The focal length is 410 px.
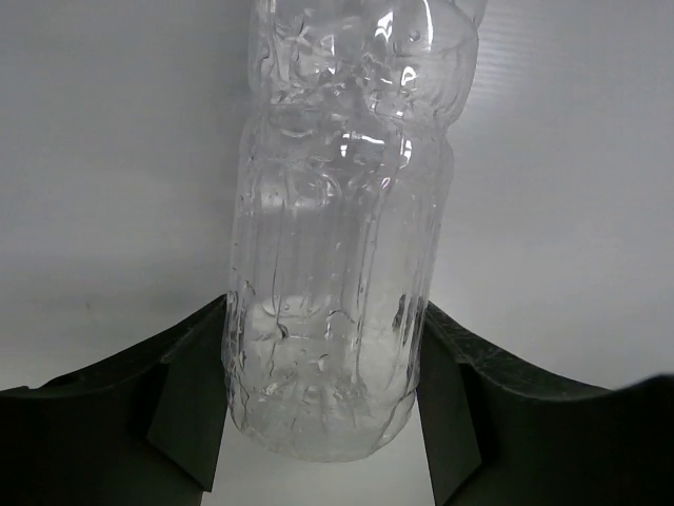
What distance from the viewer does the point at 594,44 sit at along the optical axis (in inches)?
8.15

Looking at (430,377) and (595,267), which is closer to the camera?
(430,377)

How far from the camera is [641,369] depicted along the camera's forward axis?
250 millimetres

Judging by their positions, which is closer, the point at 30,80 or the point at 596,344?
the point at 30,80

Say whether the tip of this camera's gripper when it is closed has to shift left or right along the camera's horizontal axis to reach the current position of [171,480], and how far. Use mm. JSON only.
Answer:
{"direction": "left", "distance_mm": 31}

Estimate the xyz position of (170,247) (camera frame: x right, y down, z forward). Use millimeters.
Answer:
(-77, -5, 185)

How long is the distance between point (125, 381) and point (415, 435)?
191 mm

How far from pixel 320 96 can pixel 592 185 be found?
0.562 feet

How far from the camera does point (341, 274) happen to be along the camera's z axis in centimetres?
13.3

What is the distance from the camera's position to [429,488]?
0.777 ft

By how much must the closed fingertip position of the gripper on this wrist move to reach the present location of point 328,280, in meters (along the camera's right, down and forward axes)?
(0.002, -0.009, -0.017)

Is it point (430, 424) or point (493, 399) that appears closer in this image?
point (493, 399)

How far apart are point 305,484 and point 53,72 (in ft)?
0.74

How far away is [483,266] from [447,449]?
13.6 cm

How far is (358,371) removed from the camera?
135mm

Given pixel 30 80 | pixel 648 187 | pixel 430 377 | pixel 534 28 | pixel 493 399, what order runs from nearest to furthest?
pixel 493 399
pixel 430 377
pixel 30 80
pixel 534 28
pixel 648 187

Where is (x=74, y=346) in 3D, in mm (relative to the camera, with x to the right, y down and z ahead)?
(-121, 40, 186)

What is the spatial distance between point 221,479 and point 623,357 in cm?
24.2

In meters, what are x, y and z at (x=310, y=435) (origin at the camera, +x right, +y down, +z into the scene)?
(-0.010, 0.058, 0.135)

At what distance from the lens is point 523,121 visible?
207 millimetres

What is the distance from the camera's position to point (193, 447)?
0.333 feet

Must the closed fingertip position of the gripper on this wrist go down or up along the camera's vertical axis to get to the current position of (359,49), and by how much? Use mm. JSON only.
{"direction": "up", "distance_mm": 81}

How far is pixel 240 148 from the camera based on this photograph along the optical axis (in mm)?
183

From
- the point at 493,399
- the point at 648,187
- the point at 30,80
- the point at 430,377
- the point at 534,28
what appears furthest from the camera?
the point at 648,187

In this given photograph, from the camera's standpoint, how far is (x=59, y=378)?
3.08 inches

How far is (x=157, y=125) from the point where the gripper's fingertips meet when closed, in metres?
0.11

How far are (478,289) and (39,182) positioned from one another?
21.1 centimetres
